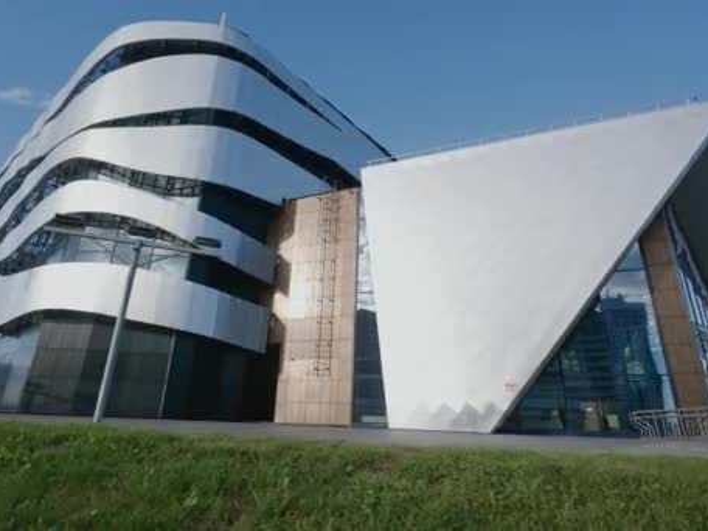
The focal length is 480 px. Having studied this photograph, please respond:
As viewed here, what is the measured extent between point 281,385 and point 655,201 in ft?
68.0

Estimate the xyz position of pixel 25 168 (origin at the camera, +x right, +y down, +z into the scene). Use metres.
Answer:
(-27.31, -8.06, 38.76)

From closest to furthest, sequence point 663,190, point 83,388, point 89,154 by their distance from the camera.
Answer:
point 663,190 → point 83,388 → point 89,154

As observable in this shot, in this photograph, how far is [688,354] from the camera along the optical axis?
68.1ft

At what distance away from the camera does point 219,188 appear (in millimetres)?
30086

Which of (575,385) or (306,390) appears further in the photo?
(306,390)

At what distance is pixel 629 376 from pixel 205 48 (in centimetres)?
3219

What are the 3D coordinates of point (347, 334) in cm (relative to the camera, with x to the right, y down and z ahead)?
(-43, 387, 2662)

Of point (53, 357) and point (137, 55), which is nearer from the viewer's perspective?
point (53, 357)

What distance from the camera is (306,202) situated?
104 feet

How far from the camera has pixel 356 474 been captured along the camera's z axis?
6.27 m

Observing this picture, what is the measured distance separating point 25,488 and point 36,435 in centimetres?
220

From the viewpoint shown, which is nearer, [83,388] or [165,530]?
[165,530]

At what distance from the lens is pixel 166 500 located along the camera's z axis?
18.2 feet

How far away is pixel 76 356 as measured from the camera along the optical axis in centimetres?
2487

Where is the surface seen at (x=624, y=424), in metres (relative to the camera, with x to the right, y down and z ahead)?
(11.41, 6.73, 20.43)

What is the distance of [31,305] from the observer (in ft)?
86.4

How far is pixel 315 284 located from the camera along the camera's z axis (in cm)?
2888

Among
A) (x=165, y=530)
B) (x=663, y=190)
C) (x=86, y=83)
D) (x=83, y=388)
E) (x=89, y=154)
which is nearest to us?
(x=165, y=530)

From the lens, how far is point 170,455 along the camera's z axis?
273 inches

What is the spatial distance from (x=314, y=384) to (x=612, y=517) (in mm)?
22361

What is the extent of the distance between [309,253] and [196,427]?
1609 centimetres

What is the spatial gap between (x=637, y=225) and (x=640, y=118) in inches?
205
